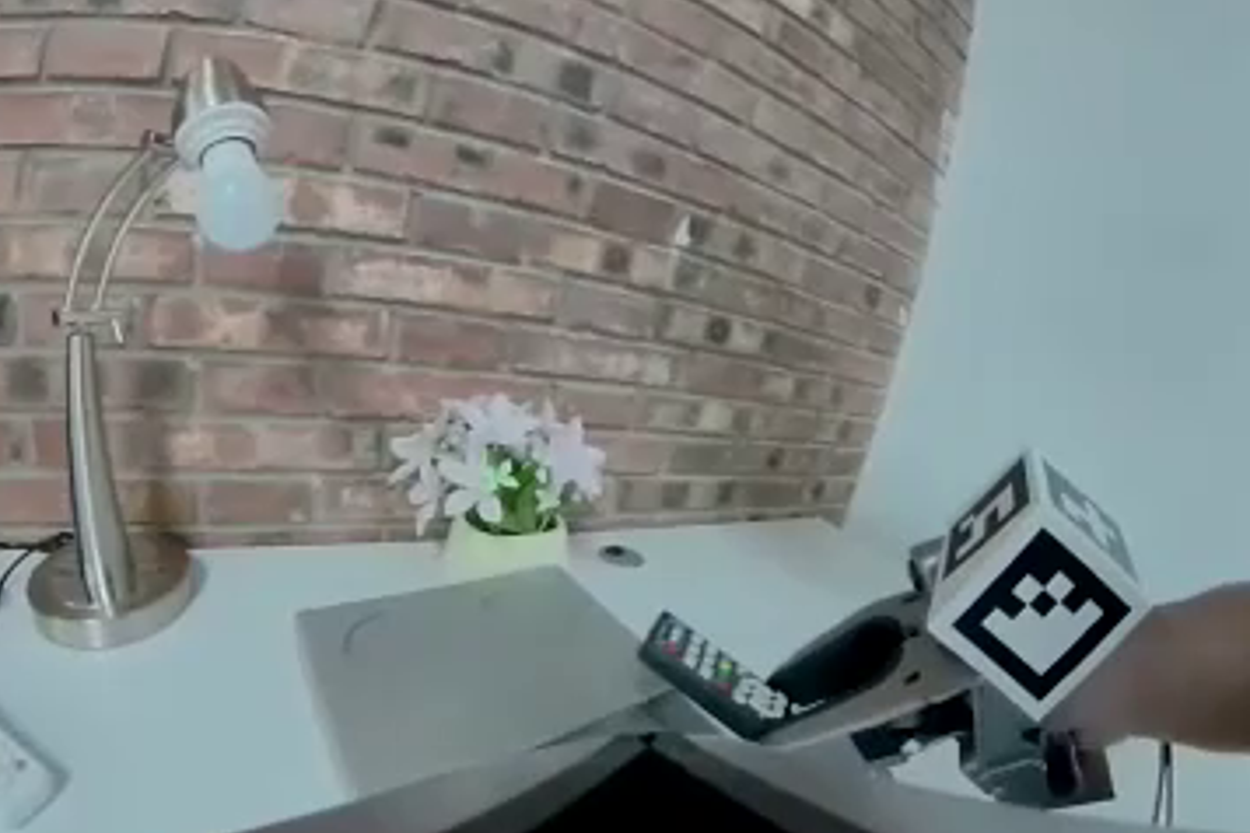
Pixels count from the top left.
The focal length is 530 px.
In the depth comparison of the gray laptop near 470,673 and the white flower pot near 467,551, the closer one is the gray laptop.
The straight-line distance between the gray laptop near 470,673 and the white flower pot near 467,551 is 16.3 cm.
